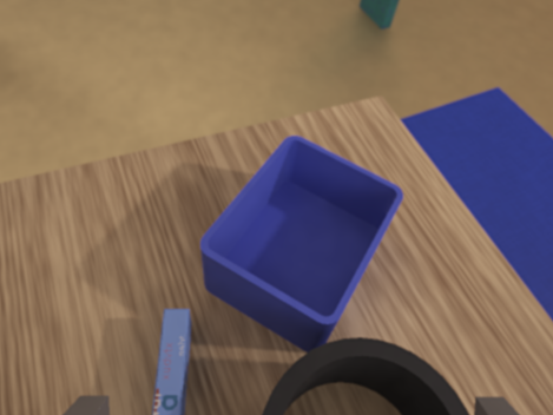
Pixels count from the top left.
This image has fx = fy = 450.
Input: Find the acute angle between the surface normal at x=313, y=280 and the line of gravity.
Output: 0°.
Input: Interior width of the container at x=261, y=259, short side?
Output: 72mm.
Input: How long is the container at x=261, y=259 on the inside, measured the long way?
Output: 90mm.
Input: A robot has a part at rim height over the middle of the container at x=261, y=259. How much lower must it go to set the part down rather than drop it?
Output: 42mm.
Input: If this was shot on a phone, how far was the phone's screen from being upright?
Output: 56°.
